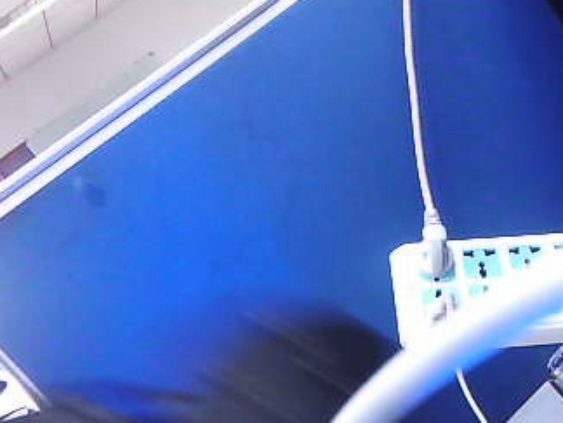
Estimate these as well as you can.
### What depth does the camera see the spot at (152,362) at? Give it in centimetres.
67.9

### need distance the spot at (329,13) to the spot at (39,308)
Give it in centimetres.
34.5

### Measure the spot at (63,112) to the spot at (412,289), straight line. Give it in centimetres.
601.7

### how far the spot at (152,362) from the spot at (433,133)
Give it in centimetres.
31.9

